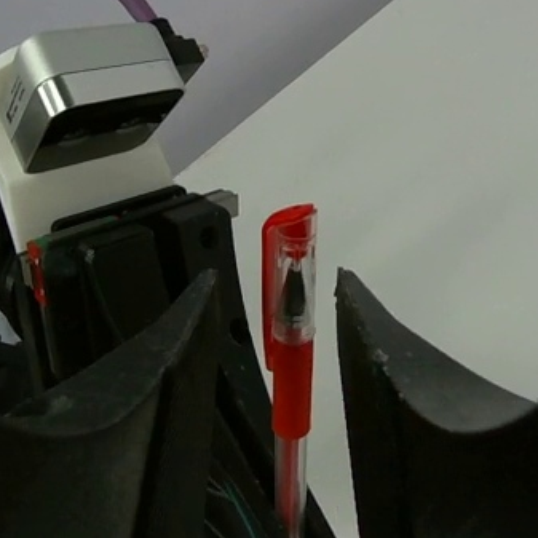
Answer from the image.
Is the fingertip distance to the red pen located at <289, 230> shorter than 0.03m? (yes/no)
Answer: yes
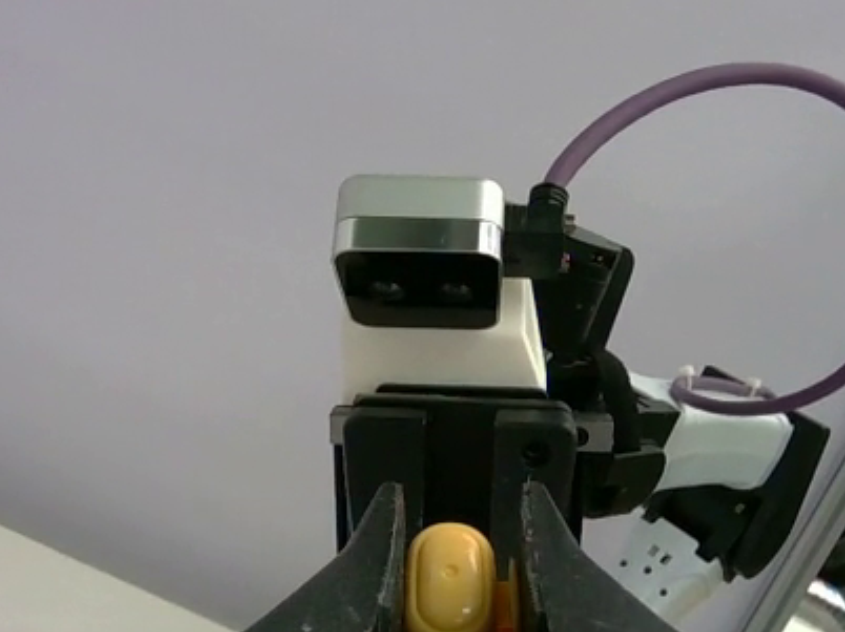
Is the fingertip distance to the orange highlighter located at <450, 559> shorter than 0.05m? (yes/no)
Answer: yes
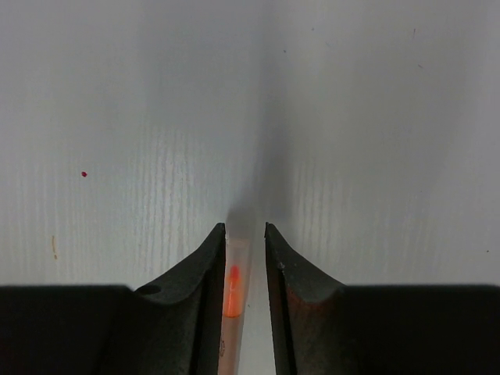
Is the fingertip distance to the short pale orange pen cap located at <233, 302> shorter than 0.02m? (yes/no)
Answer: no
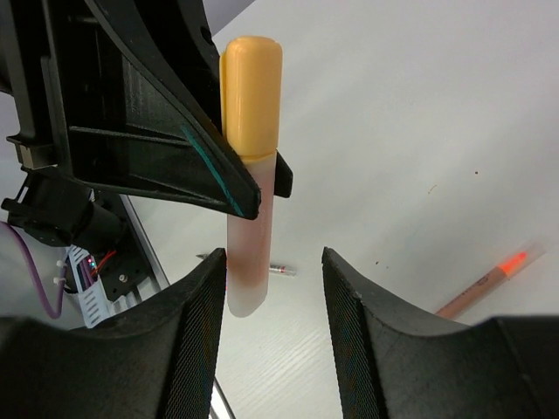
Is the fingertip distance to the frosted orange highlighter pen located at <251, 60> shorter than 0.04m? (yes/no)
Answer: no
